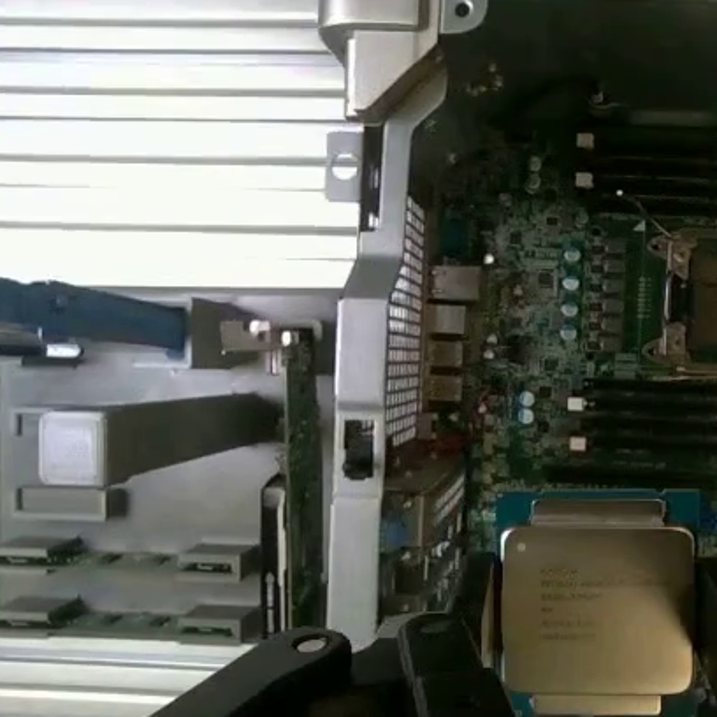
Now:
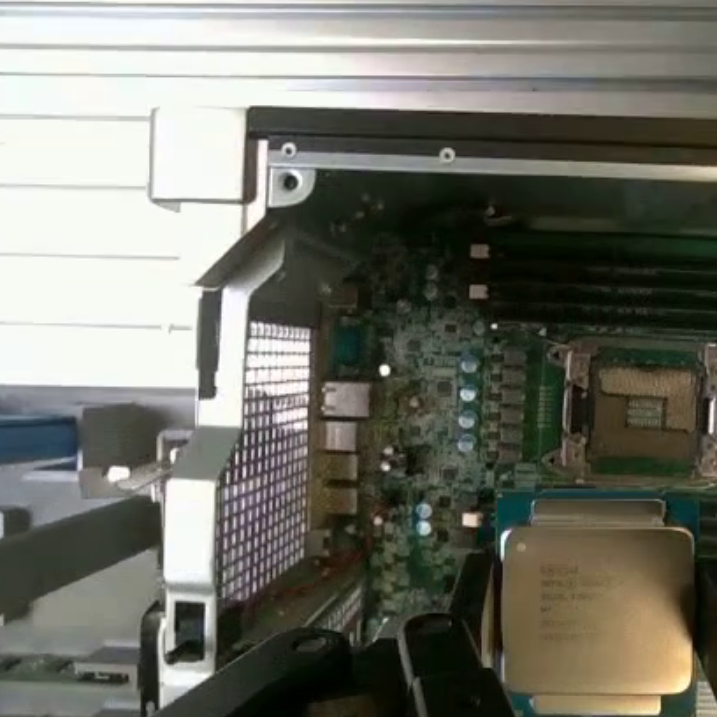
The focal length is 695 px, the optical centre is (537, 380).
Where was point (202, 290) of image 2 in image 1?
[364, 126]
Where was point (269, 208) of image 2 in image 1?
[441, 35]
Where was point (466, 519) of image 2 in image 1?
[571, 403]
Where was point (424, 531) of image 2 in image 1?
[526, 420]
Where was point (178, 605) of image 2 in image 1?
[348, 424]
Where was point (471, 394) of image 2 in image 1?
[574, 283]
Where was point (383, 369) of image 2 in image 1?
[488, 259]
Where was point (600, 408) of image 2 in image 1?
[699, 298]
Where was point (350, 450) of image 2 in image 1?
[459, 334]
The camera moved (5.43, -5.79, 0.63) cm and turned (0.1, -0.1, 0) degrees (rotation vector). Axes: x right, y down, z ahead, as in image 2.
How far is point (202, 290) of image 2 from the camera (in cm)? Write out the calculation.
In image 1: (364, 126)
Lens distortion: small
Corrected for the turn = (364, 126) rotated by (-0.1, 0.1, 0) degrees = (365, 127)
Shift in x = 365 − 202 = 163 px
Pixels from centre = 365 − 537 = -172 px
Depth = (focal length × move right − pixels from centre × move ahead) / shift = (695 × 5.43 − (-172) × 0.63) / 163 = (3773.85 − (-108.36)) / 163 = 3882.21 / 163 = 23.8 cm
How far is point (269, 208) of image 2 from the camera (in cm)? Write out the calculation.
In image 1: (441, 35)
Lens distortion: small
Corrected for the turn = (441, 35) rotated by (-0.1, 0.1, 0) degrees = (442, 37)
Shift in x = 442 − 269 = 173 px
Pixels from centre = 442 − 537 = -95 px
Depth = (focal length × move right − pixels from centre × move ahead) / shift = (695 × 5.43 − (-95) × 0.63) / 173 = (3773.85 − (-59.85)) / 173 = 3833.7 / 173 = 22.2 cm
